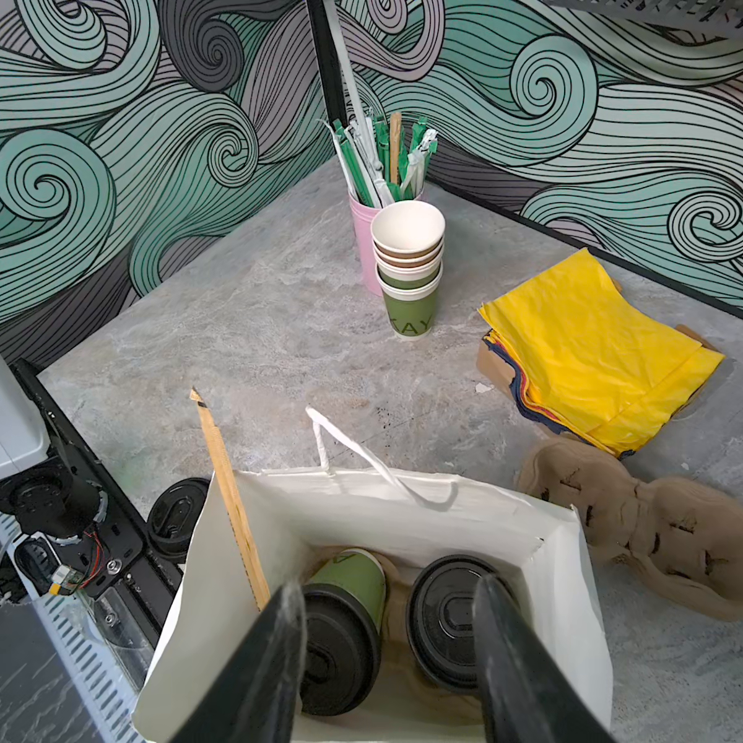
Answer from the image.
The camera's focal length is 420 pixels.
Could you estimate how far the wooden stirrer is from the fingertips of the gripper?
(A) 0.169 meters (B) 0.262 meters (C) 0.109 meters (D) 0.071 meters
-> A
